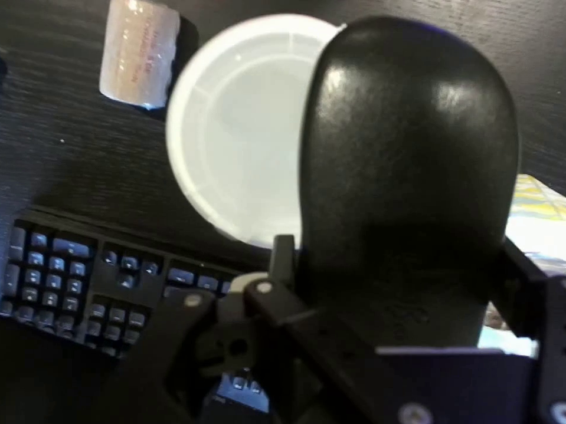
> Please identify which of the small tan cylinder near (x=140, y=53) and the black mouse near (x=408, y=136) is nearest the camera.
black mouse
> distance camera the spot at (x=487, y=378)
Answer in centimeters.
8.6
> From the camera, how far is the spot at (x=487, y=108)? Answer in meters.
0.125
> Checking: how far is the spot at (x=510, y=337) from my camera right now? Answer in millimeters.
316
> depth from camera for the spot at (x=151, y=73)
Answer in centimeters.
35.0
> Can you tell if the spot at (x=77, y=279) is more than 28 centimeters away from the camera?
Yes
